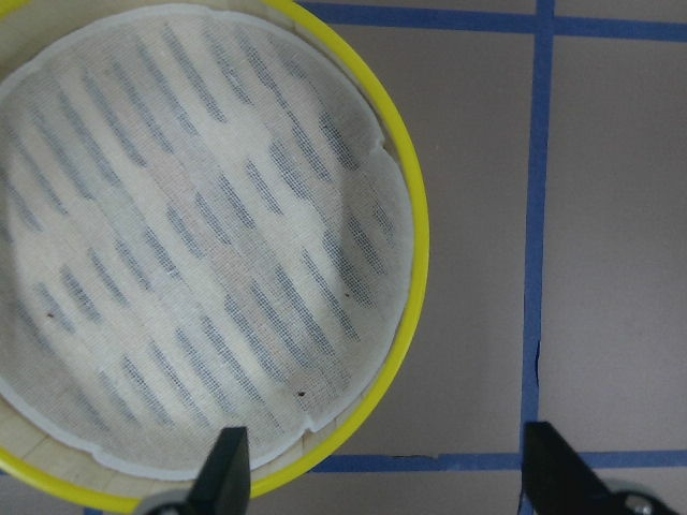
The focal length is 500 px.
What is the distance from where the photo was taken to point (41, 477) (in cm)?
21.2

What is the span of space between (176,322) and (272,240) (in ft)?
0.198

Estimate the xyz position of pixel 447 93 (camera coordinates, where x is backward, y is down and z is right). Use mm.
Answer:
(-255, -82, 50)

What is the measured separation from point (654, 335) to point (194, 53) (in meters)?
0.279

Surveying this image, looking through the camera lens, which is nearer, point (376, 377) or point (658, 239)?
point (376, 377)

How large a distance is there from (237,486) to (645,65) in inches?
10.83

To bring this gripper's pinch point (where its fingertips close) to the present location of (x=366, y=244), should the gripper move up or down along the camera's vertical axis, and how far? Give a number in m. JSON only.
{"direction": "up", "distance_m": 0.065}

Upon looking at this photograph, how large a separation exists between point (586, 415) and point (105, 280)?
262 millimetres

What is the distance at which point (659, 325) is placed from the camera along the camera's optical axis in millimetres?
272

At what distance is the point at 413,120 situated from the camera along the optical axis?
25.4 centimetres

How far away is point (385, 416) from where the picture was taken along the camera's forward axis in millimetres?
267

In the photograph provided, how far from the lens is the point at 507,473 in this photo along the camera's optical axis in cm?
27.5

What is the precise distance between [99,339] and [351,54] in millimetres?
175

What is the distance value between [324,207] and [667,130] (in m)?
0.188

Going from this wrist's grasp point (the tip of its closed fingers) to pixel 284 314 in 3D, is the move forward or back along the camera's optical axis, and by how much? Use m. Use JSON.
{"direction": "forward", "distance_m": 0.077}

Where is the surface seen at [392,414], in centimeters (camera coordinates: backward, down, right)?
(-26.8, 8.7, 2.3)

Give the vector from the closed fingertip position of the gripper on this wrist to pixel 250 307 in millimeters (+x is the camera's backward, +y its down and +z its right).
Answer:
(-77, -35, -58)

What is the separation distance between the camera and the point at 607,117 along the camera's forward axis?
260mm

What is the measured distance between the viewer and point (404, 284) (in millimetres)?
232

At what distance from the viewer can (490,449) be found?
0.273 m

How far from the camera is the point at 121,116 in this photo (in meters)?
0.230

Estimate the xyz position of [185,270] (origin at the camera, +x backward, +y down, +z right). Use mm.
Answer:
(-235, 8, -78)

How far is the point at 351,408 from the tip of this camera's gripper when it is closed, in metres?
0.063

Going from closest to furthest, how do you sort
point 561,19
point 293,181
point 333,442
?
point 333,442, point 293,181, point 561,19

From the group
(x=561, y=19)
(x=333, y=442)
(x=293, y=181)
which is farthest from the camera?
(x=561, y=19)

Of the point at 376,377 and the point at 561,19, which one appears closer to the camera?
the point at 376,377

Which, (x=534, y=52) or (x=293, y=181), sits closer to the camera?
(x=293, y=181)
